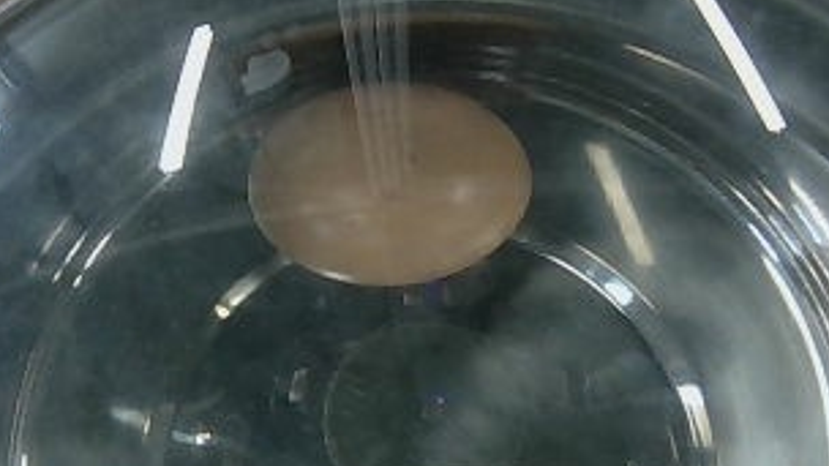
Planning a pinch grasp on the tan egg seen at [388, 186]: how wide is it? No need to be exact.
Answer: 58 millimeters
